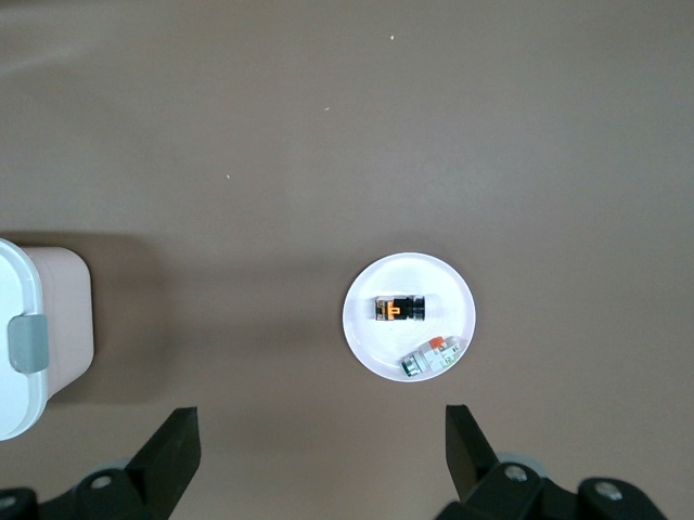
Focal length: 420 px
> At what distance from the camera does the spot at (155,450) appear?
Estimated at 0.12 m.
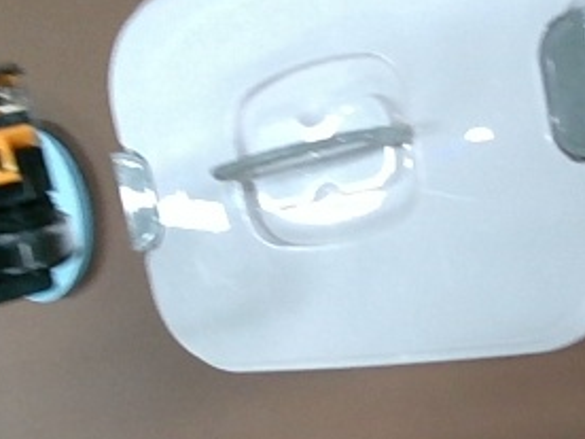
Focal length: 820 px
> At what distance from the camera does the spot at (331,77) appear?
Estimated at 0.45 m.
